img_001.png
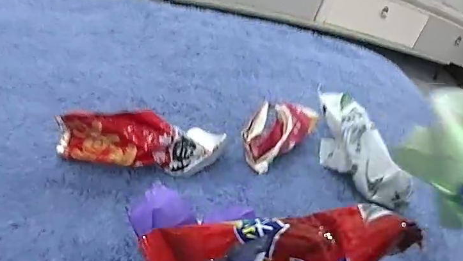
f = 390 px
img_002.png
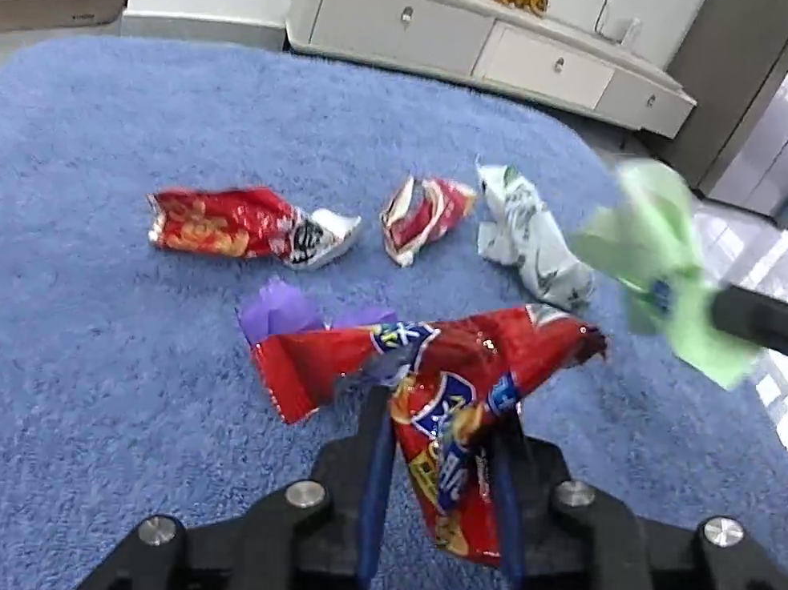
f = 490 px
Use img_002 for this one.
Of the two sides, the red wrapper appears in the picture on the left.
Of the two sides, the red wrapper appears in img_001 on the left.
